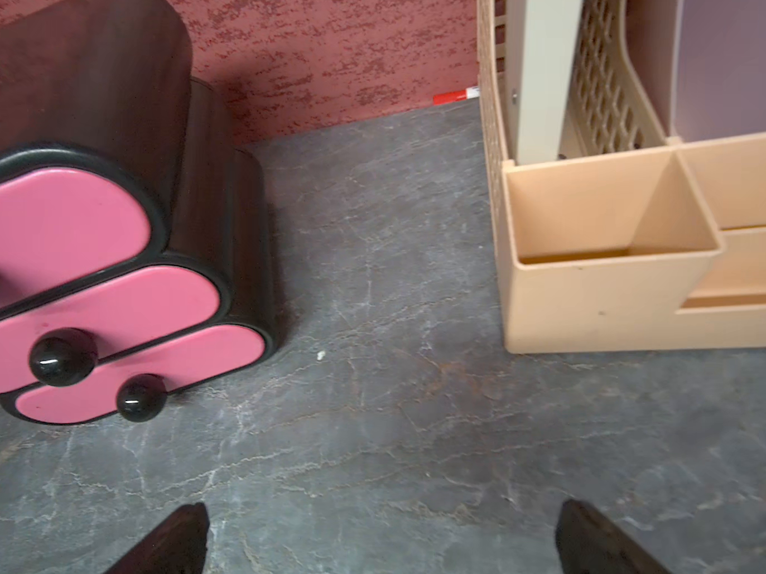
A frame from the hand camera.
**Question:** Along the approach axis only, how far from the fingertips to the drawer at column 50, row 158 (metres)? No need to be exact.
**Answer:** approx. 0.10 m

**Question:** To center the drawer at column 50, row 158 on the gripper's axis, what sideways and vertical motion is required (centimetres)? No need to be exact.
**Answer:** left by 13 cm, then up by 7 cm

